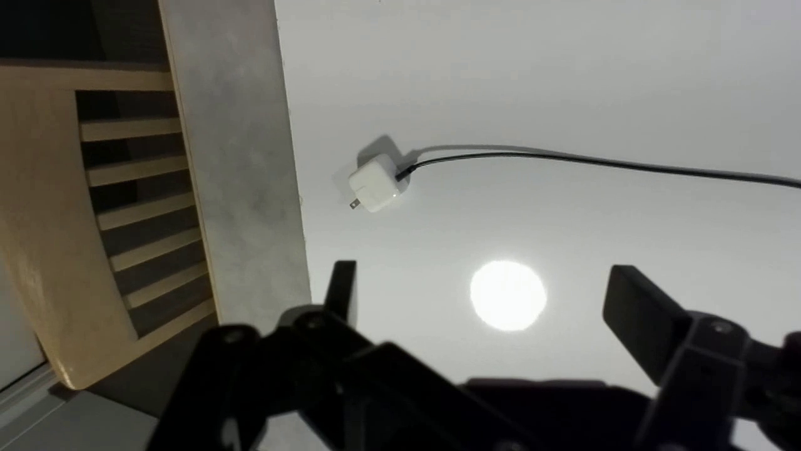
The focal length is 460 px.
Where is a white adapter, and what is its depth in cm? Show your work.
Pixel: (377, 188)
Opposite edges: (358, 167), (388, 204)
Span in the image = √((388 − 358)² + (204 − 167)²) = 48 px
Real span ≈ 4.6 cm
Distance = focal length × real span ÷ span in the image = 460 × 4.6 ÷ 48 = 44.1 cm
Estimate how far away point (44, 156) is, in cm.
54.3
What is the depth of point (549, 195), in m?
0.425
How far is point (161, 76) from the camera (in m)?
0.614
